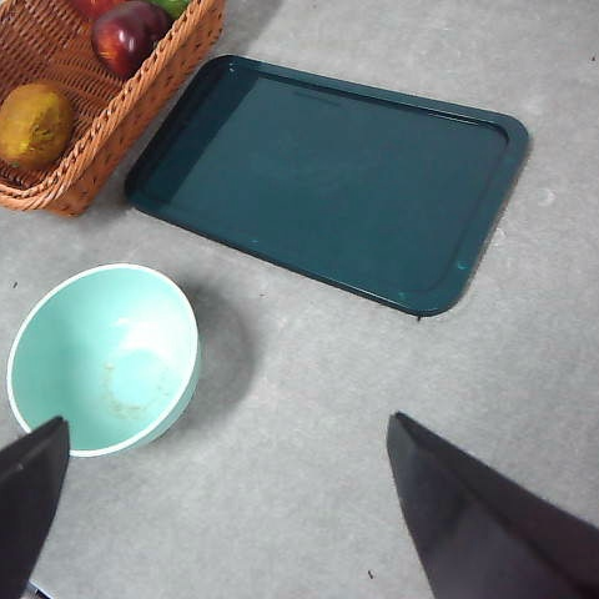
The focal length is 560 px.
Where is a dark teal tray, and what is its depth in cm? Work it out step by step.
Location: (331, 175)
Opposite edges: (172, 109), (494, 228)
Apparent size = √((494 - 172)² + (228 - 109)²) = 343 px
Actual size ≈ 27.1 cm
Distance = focal length · actual size / apparent size = 560 · 27.1 / 343 = 44.2 cm
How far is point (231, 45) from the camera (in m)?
0.504
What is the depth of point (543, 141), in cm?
38.8
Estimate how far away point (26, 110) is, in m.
0.450
